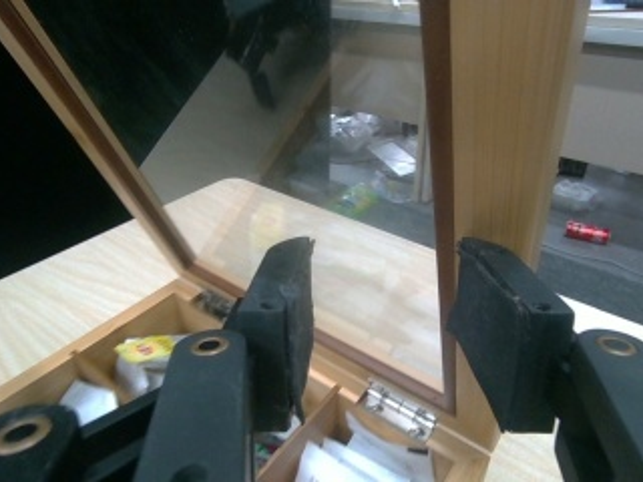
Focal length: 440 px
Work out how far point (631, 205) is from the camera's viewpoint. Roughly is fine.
Roughly 1726 mm.

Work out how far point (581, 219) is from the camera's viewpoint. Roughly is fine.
Roughly 1651 mm.

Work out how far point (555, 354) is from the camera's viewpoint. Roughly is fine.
Roughly 70 mm.

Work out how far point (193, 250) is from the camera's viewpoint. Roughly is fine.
Roughly 284 mm.

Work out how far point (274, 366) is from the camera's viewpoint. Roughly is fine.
Roughly 73 mm.

